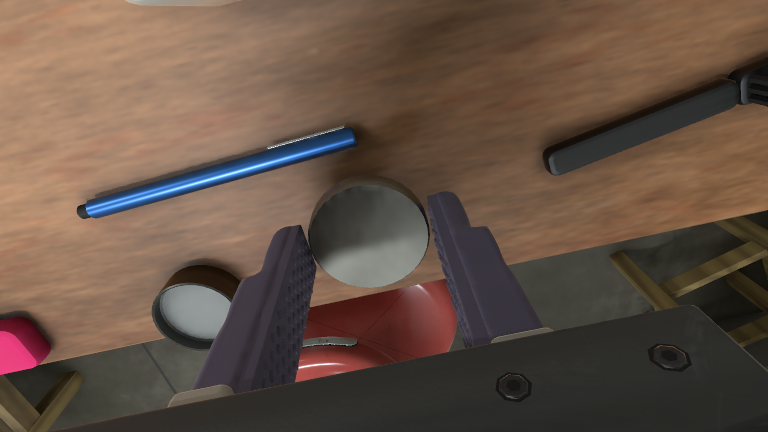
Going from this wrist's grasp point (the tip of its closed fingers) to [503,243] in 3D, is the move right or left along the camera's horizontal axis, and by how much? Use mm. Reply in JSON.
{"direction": "right", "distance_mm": 61}

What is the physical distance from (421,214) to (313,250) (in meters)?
0.041

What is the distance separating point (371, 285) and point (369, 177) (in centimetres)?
4.2

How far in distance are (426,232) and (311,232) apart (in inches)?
1.60

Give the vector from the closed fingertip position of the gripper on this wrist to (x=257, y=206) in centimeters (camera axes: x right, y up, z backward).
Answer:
(-5.0, 1.0, -2.7)

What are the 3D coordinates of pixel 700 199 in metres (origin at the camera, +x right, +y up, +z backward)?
(0.143, 0.007, -0.186)

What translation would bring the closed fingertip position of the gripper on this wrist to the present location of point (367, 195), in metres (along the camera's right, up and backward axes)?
(0.000, 0.013, 0.013)

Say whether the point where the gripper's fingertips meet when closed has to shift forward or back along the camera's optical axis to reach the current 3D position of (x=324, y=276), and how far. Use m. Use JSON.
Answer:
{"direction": "forward", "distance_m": 0.045}

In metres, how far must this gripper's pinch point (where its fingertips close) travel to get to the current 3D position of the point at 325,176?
0.037

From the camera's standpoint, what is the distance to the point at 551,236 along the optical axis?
0.629 ft

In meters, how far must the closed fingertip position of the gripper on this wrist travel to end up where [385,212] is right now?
0.014

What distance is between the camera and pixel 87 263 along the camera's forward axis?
189 mm

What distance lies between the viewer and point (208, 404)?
0.066m

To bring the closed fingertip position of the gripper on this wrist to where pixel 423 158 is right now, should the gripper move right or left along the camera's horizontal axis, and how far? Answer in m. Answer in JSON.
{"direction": "right", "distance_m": 0.022}

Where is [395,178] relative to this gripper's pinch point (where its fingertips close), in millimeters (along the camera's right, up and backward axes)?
(10, 22, -24)

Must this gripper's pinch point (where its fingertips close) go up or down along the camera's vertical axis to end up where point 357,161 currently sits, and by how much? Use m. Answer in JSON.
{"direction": "up", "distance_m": 0.029}

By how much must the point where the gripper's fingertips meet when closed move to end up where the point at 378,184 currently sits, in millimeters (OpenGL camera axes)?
(3, 17, 15)

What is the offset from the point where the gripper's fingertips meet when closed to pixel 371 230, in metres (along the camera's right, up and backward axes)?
(0.001, 0.001, 0.007)

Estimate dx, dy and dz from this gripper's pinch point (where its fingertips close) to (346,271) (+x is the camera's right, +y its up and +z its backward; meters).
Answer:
(-0.009, -0.014, 0.000)

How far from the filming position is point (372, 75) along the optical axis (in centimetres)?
15.7
